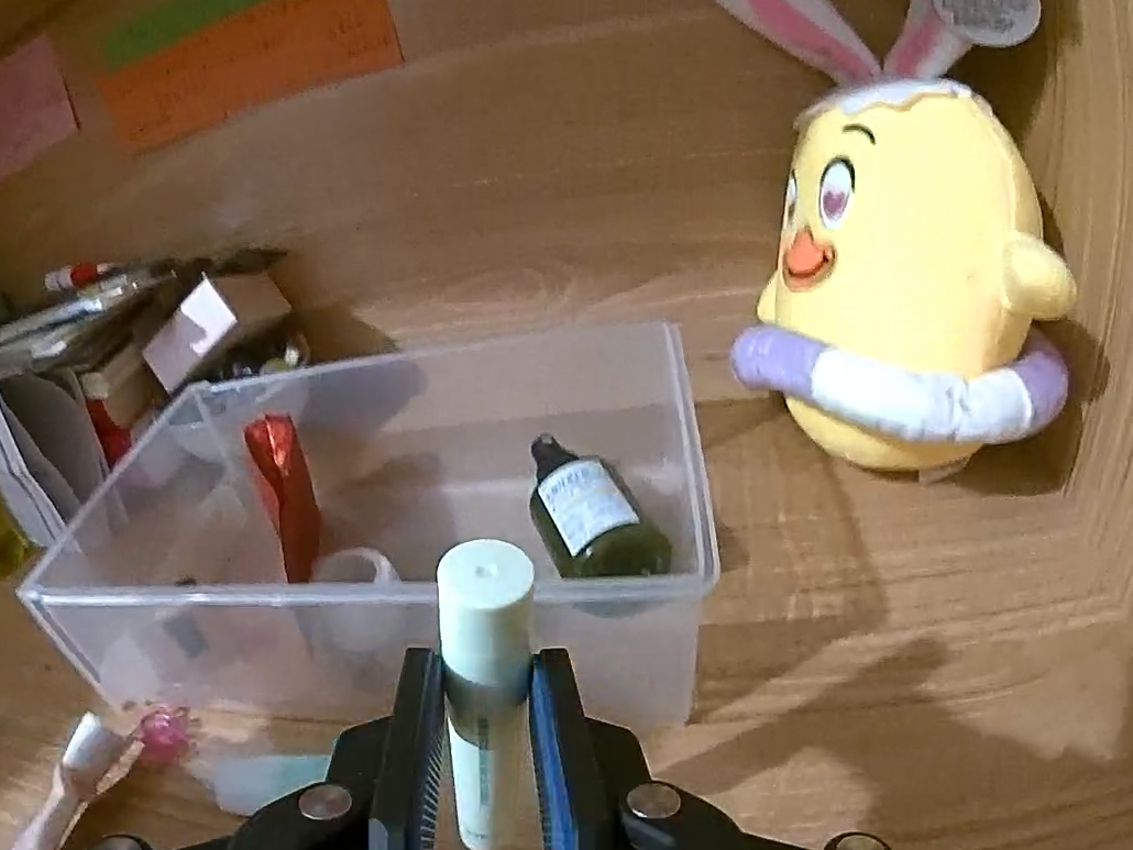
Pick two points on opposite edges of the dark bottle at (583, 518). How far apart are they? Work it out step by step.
Physical span ≈ 3.8 cm
Edges: (546, 547), (627, 486)
Apparent span = √((627 - 546)² + (547 - 486)²) = 101 px
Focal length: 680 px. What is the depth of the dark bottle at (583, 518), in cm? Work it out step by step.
Depth = focal length × physical span / apparent span = 680 × 3.8 / 101 = 25.6 cm
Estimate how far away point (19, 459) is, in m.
0.339
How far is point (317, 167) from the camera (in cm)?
37.3
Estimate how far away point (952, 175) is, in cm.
18.7
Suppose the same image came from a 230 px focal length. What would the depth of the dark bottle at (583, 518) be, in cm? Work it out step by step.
Depth = focal length × physical span / apparent span = 230 × 3.8 / 101 = 8.7 cm
